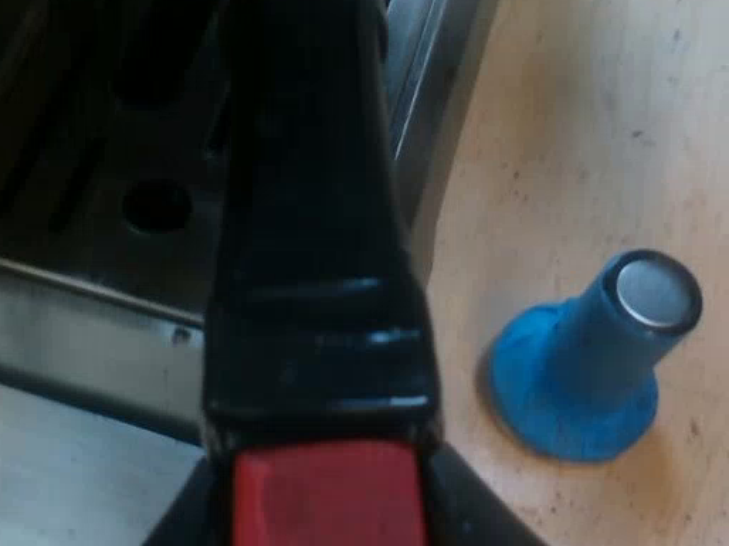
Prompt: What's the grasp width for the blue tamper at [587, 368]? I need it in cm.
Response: 4.3 cm

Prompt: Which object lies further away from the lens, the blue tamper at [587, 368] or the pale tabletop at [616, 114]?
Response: the pale tabletop

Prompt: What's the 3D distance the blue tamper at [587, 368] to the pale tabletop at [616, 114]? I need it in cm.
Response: 13.2 cm

